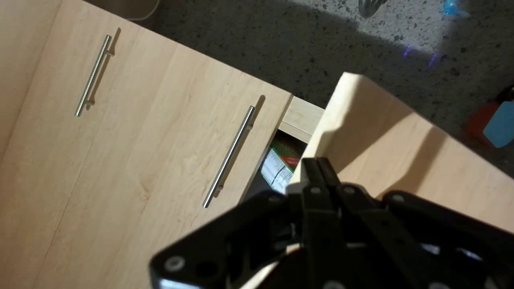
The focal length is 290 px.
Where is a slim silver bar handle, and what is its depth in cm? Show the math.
Position in the image: (217, 186)
Opposite edges: (206, 207), (254, 108)
Size in pixels = sqrt((254 - 206)^2 + (207 - 108)^2) = 110 px
True size: about 20.6 cm
Depth = focal length * true size / size in pixels = 290 * 20.6 / 110 = 54.3 cm
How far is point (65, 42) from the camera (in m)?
0.751
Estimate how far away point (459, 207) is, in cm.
18.6
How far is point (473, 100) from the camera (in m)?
0.664
